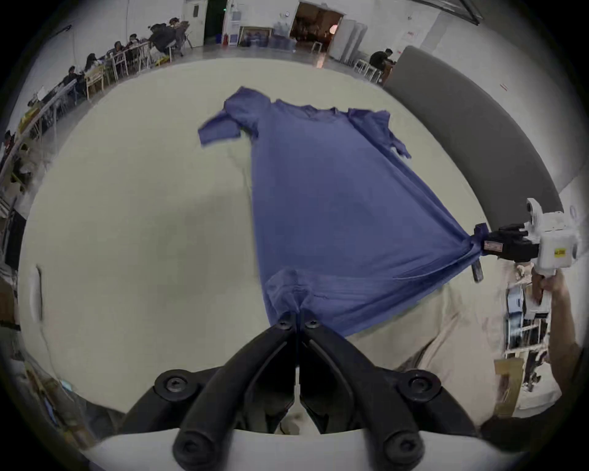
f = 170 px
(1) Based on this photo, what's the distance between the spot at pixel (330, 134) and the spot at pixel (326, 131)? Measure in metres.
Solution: 0.012 m
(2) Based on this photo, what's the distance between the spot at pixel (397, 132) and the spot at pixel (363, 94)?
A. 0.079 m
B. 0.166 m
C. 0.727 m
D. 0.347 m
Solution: D. 0.347 m
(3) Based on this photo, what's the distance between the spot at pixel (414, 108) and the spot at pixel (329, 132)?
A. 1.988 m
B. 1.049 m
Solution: B. 1.049 m
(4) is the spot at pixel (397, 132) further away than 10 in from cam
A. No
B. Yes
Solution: B. Yes
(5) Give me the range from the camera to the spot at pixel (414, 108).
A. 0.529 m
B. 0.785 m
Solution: B. 0.785 m
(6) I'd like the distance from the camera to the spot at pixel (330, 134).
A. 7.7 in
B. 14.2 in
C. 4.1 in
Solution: B. 14.2 in
